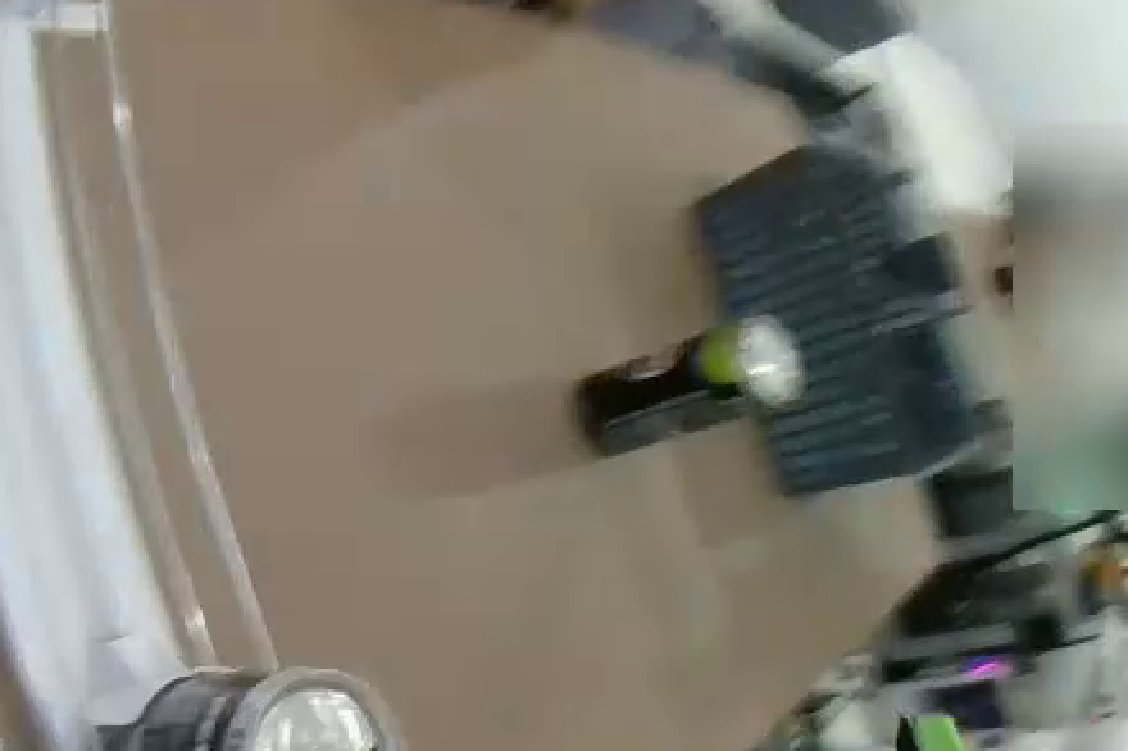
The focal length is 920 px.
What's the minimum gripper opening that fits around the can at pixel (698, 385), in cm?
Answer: 5.3
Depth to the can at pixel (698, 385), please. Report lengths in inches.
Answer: 21.1
